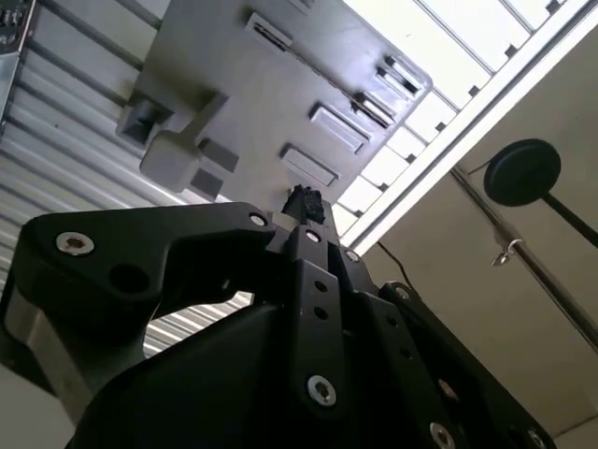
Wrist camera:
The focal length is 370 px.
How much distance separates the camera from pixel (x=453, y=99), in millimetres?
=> Roughly 334 mm.
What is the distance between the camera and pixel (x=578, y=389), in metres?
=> Around 1.875 m.
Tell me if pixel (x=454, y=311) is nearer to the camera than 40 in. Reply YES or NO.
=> NO
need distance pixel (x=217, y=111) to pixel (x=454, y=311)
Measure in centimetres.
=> Approximately 152.7 cm.
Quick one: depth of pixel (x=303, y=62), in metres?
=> Approximately 0.311 m.
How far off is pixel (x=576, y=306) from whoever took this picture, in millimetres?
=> It's about 395 mm away.
